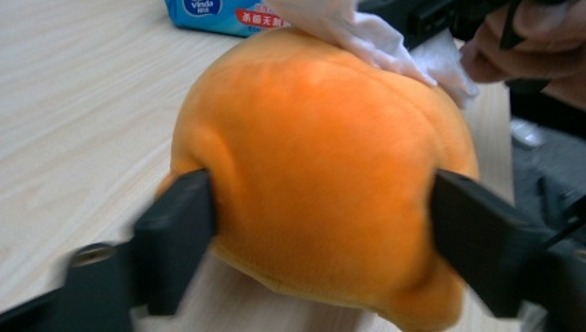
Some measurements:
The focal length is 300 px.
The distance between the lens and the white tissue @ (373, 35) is 3.8 inches.
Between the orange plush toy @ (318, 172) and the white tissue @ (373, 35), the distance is 2.1 inches.
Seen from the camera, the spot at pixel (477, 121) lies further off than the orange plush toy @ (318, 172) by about 7.8 inches.
